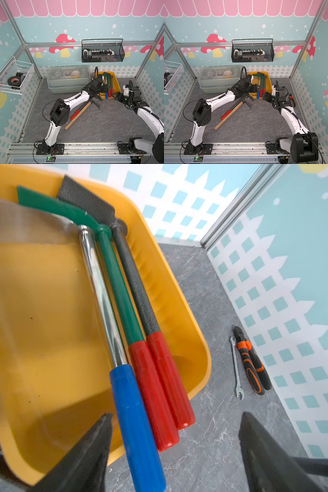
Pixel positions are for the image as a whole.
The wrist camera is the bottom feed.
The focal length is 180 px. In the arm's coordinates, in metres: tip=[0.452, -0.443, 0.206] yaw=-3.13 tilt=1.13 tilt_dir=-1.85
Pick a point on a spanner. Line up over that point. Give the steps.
Spanner: pixel (236, 368)
Where the gripper would land: (97, 441)
Error right in the picture ~ 0.278 m
Error up in the picture ~ 0.140 m
Picture right, in the arm's axes = (cos(yaw), sin(yaw)) = (cos(-3.13), sin(-3.13)) = (-1.000, -0.012)
Picture up, in the arm's axes = (-sin(yaw), cos(yaw)) = (0.012, -1.000)
Move = error right * picture right + error up * picture up = 0.278 * (-1.000, -0.012) + 0.140 * (0.012, -1.000) = (-0.276, -0.143) m
Goal = tip + move = (0.452, -0.443) + (-0.276, -0.143) = (0.176, -0.586) m
Length of the move = sqrt((-0.276)**2 + (-0.143)**2) = 0.311 m
Lined up before moving (within 0.02 m)? 0.311 >= 0.02, so no
